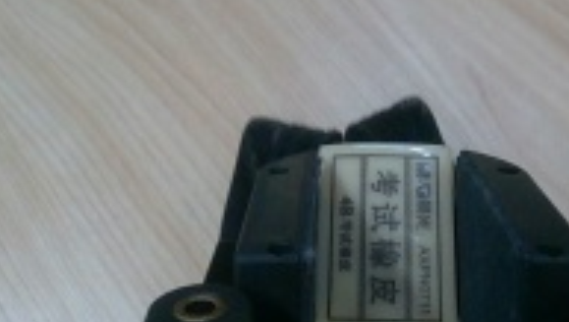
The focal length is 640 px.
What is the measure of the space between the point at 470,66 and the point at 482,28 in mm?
23

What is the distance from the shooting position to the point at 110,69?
1.014 ft

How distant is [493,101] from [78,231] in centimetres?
18.5

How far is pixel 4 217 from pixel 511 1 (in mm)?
248

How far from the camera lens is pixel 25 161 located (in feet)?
0.957

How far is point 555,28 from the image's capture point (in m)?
0.289

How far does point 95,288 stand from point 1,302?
38mm

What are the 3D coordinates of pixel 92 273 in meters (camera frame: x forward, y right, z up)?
(0.262, -0.077, -0.045)

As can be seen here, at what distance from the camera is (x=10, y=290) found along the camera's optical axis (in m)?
0.263

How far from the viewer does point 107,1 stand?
33.0 cm

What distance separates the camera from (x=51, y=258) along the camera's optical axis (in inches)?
10.53

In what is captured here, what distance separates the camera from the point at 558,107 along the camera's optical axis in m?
0.270

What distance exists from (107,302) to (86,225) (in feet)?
0.117

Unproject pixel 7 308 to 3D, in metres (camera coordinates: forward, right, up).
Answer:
(0.260, -0.110, -0.059)

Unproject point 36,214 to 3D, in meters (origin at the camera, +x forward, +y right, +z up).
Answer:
(0.278, -0.105, -0.023)

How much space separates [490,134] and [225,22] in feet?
0.447

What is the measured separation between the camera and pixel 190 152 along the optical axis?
11.14 inches

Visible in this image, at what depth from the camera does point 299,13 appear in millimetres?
311
